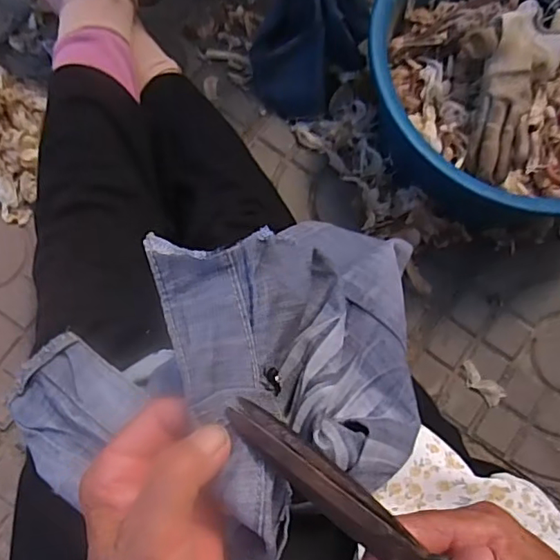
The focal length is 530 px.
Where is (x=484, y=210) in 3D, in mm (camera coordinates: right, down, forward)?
(235, -73, 661)

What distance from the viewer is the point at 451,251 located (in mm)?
655

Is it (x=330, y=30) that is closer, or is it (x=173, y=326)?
(x=173, y=326)

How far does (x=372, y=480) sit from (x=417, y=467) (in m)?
0.04

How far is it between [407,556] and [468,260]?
1.608ft

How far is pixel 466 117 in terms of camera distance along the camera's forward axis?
61.7 cm

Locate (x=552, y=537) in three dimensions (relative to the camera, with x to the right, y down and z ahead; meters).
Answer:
(0.169, 0.162, 0.322)

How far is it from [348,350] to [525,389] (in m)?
0.35

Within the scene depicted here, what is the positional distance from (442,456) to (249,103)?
0.51 metres

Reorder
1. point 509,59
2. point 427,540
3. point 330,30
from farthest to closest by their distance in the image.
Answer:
1. point 330,30
2. point 509,59
3. point 427,540

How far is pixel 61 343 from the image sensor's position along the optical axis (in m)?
0.37

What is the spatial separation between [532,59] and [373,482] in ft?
1.54

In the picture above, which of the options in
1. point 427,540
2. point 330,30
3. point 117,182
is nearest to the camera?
point 427,540

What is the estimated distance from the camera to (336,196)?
2.214 feet

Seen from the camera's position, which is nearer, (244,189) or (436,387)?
(244,189)

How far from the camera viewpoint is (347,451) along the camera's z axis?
0.935 feet

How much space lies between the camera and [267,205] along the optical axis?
0.50 metres

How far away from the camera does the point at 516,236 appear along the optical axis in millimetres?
664

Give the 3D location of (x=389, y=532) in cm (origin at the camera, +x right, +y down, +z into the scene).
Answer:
(4.6, 10.8, 21.5)

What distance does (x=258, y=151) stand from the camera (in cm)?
68.8

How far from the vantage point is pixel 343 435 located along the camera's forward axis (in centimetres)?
28.8

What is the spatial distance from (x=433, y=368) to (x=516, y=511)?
0.30m

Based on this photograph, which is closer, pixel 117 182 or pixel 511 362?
pixel 117 182
